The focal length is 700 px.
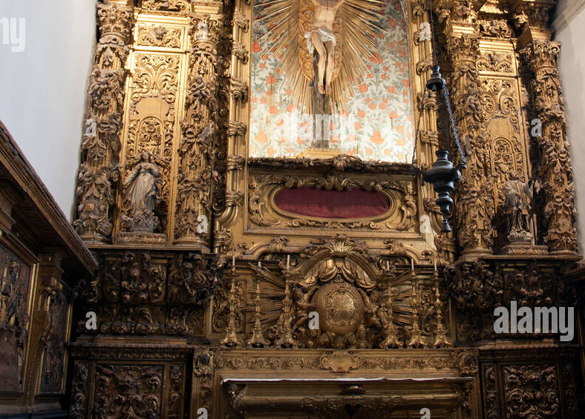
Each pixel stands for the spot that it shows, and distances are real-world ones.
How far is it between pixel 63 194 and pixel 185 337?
2.30 meters

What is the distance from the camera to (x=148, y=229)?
29.9 feet

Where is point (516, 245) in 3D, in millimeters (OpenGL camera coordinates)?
(3072, -486, -9530)

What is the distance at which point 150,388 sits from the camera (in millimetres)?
8619

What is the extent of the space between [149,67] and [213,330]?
383 cm

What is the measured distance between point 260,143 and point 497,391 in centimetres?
481

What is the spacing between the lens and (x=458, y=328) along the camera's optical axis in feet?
31.4

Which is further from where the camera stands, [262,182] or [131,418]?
[262,182]

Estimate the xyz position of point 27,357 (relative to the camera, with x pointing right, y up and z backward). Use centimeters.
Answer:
(-249, -139, -677)

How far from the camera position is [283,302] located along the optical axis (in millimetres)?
9345

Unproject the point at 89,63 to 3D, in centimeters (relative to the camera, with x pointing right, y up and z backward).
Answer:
(-279, 202, -959)

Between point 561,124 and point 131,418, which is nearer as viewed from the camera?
point 131,418

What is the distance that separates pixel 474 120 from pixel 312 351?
4.02m

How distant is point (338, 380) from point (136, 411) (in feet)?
7.92

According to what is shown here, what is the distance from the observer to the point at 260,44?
11.1 metres

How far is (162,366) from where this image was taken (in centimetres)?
871

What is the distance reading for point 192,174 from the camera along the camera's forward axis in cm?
937

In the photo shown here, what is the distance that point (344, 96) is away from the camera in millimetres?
11024

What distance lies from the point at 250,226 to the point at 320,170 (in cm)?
130

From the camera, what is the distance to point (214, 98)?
385 inches

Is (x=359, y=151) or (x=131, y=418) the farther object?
(x=359, y=151)
